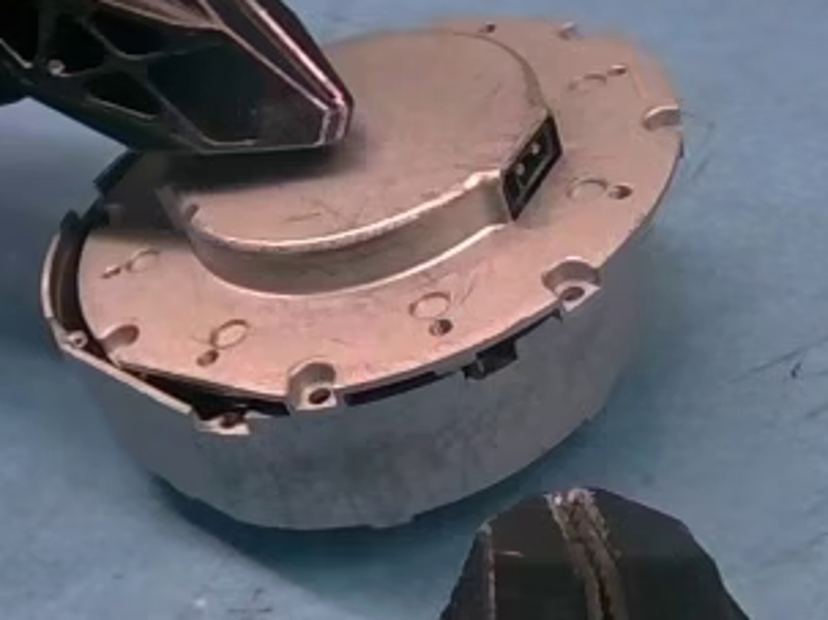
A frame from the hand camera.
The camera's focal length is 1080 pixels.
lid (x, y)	x=370, y=200
